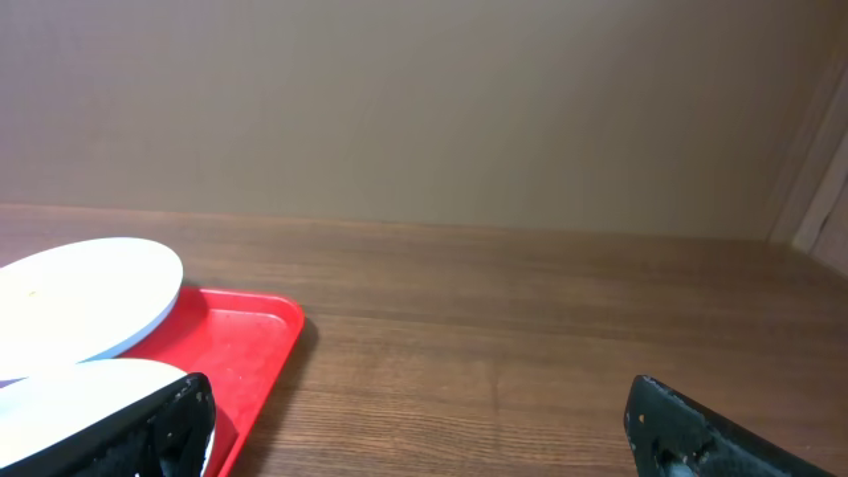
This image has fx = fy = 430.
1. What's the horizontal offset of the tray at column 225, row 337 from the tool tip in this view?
left 17.5 centimetres
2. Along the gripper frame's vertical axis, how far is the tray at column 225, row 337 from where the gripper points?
down 16.9 centimetres
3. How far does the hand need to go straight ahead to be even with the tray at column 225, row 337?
23.8 centimetres
